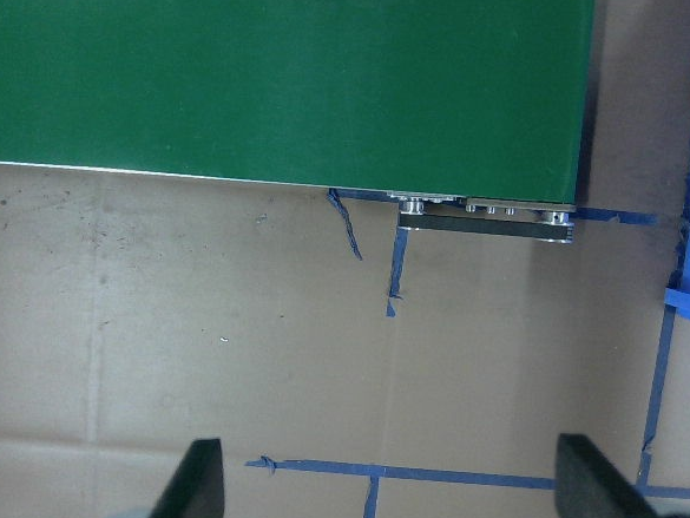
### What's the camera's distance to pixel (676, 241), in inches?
18.2

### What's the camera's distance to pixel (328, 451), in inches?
18.8

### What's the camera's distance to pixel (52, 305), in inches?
18.1

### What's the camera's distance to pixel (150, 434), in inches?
18.7

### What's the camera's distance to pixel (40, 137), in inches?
14.7

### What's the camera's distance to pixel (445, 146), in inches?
15.0

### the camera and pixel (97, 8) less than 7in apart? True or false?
false

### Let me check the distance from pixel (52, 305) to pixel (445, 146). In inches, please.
13.6

